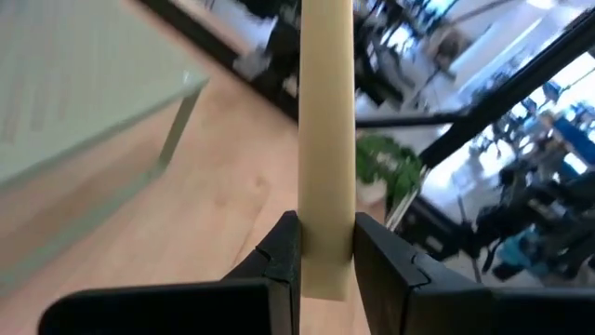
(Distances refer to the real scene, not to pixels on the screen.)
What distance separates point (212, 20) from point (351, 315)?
71.3 centimetres.
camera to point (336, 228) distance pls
9.7 centimetres.
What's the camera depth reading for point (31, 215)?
28.0 centimetres.
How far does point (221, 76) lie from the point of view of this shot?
60.9 centimetres.
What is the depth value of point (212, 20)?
73.3 centimetres.
